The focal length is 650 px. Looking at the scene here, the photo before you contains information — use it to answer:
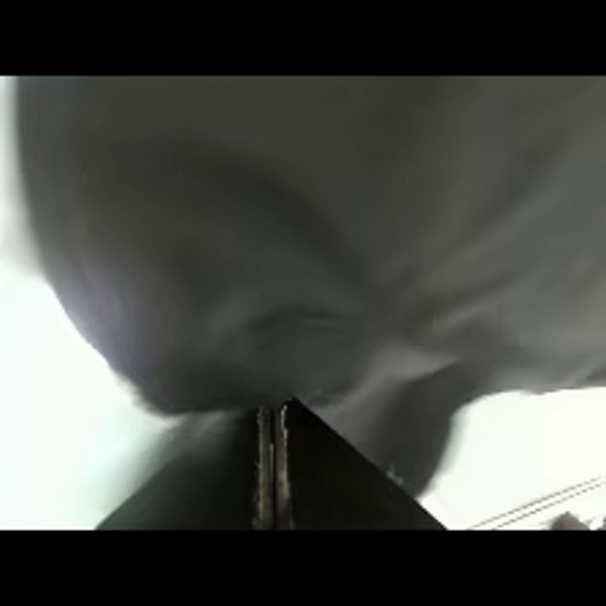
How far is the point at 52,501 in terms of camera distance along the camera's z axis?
18.9 cm

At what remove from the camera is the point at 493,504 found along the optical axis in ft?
1.53

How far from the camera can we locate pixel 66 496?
7.50 inches

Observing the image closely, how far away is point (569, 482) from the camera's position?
58.0 centimetres

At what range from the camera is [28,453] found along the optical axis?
0.17 metres

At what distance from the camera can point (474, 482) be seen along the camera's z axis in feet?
1.35

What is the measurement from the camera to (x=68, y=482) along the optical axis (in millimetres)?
188

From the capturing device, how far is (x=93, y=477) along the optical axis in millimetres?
192

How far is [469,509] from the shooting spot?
0.43m

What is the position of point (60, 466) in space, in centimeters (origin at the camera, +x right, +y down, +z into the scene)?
(-6.2, 4.3, 18.2)
